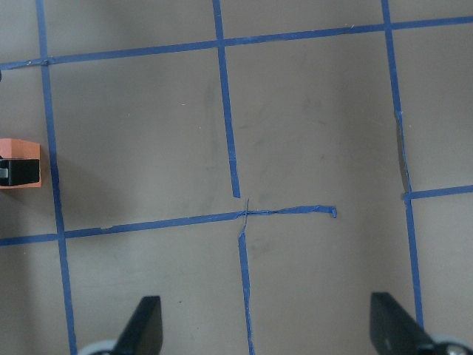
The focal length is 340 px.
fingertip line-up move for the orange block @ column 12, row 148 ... 281 mm to the left; 68 mm up
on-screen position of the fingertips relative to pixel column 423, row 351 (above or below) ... above
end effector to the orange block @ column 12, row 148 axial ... 249 mm
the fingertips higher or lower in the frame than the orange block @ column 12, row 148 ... lower
